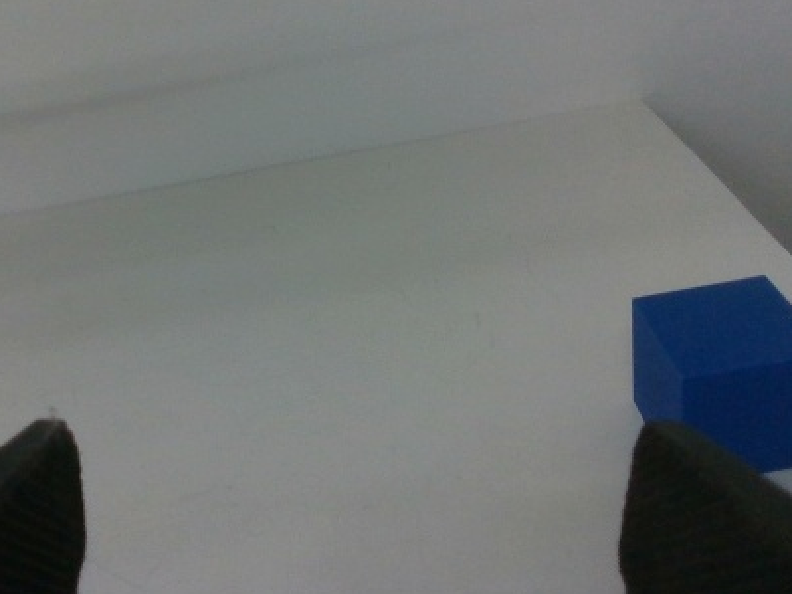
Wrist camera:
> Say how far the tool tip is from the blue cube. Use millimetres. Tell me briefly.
The distance from the fingertips to the blue cube is 216 mm.
